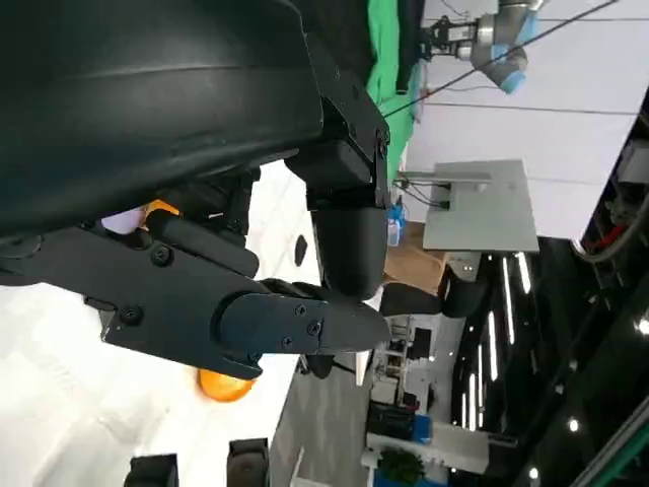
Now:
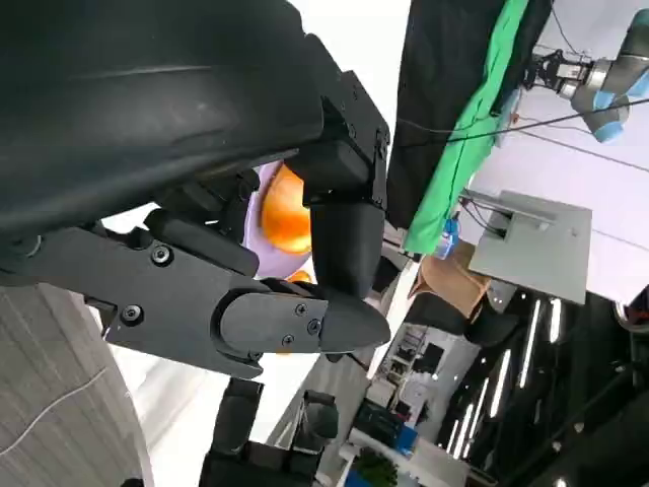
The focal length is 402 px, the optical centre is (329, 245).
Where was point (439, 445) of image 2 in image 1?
[454, 423]
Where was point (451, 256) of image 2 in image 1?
[403, 240]
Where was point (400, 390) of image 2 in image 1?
[402, 382]
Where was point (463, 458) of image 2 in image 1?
[480, 427]
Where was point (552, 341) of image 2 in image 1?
[527, 292]
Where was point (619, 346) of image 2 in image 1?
[586, 279]
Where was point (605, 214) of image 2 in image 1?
[535, 160]
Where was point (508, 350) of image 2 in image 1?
[491, 312]
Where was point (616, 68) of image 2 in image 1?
[500, 20]
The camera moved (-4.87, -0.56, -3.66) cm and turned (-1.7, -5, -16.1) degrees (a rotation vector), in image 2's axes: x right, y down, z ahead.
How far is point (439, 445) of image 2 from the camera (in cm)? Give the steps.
Same point in image 1: (454, 423)
Lens distortion: small
With the camera's turn undone = (454, 423) rotated by (1.7, 5, 16.1) degrees = (437, 446)
Disparity in x = 437 - 439 = -2 px, too small to triangulate
Depth by eye ≈ 550.2 cm
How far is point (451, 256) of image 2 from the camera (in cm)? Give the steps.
Same point in image 1: (403, 240)
Lens distortion: small
With the camera's turn undone = (403, 240) rotated by (1.7, 5, 16.1) degrees = (440, 254)
Disparity in x = 440 - 451 = -11 px
Pixels from centre = 440 - 329 = 111 px
Depth = (focal length · move right - pixels from centre · move ahead) / disparity = (402 · (-4.87) - 111 · (-3.66)) / (-11) = (-1957.74 - (-406.26)) / (-11) = -1551.48 / (-11) = 141.0 cm
